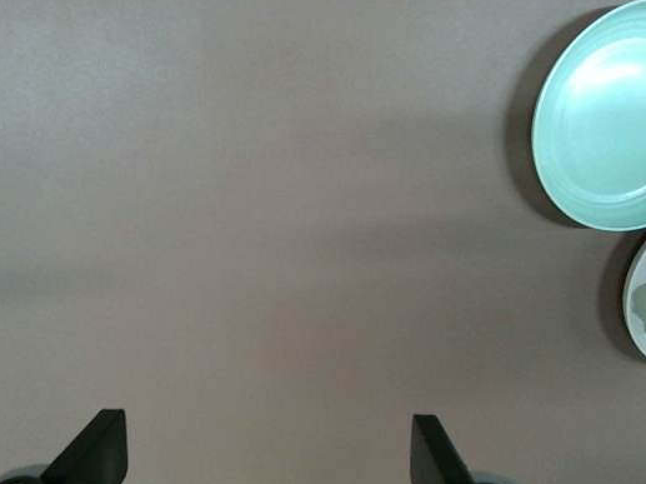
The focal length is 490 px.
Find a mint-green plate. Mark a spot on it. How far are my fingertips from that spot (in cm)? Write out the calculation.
Where the fingertips would meet: at (269, 437), depth ≈ 16.4 cm
Mint-green plate: at (614, 124), depth ≈ 43.9 cm
Forward = object depth − fingertip depth = 43.9 − 16.4 = 27.5 cm
Right of the fingertips ≈ 29.8 cm
Down from the fingertips ≈ -18.1 cm
Distance = √(forward² + right² + down²) = √(27.5² + 29.8² + (-18.1)²) = 44.4 cm
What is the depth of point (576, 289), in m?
0.496
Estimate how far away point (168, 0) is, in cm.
38.5
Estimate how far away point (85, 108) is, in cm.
40.5
